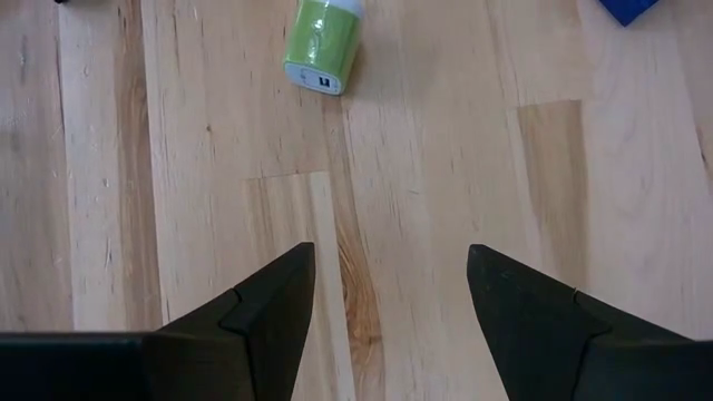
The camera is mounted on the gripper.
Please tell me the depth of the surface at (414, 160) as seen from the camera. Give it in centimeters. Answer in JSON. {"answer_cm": 17.4}
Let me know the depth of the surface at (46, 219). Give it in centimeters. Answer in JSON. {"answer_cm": 17.8}
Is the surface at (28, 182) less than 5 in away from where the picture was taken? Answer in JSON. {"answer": false}
